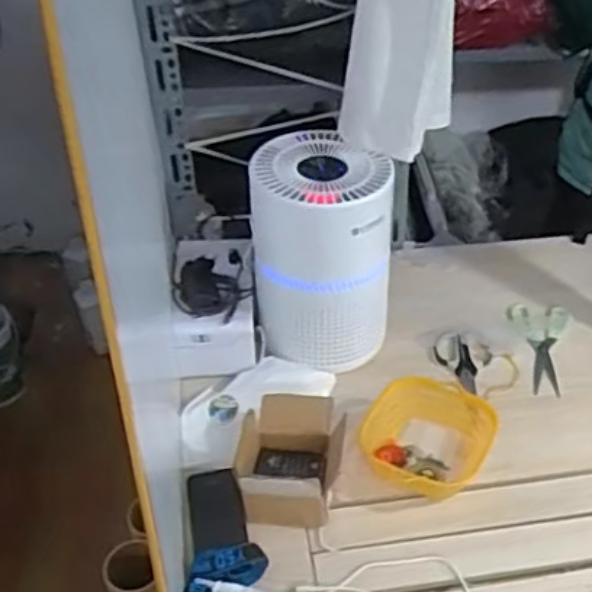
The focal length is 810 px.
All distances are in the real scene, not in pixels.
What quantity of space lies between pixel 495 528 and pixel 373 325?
1.102 ft

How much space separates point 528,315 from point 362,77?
1.526 feet

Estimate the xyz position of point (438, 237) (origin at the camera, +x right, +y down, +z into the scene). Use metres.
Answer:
(0.265, -0.109, 1.487)

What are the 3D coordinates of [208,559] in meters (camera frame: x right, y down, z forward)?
(-0.102, 0.309, 0.951)

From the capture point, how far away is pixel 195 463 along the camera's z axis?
110.9 cm

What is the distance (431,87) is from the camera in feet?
3.655

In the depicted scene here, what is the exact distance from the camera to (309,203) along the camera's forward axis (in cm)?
105.2

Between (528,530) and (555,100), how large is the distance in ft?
5.916

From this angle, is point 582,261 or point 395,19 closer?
point 395,19

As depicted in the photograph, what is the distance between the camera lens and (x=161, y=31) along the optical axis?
1.191 metres

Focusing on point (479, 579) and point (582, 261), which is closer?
point (479, 579)

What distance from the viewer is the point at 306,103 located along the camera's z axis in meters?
1.245

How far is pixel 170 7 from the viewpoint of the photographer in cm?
116.3

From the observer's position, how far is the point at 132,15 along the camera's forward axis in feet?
3.982

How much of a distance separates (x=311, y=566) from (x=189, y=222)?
0.667m

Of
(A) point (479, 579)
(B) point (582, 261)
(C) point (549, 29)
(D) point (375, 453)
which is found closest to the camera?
(A) point (479, 579)

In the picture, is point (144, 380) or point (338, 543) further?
point (144, 380)

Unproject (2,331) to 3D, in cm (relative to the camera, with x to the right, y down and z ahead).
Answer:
(-75.7, 9.6, 220.1)

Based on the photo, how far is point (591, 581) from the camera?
951 mm

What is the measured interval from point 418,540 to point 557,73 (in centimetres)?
178.4

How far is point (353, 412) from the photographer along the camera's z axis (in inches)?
46.21

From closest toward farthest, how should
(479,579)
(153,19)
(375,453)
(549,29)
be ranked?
(479,579) → (375,453) → (153,19) → (549,29)

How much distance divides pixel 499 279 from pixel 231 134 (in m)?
0.512
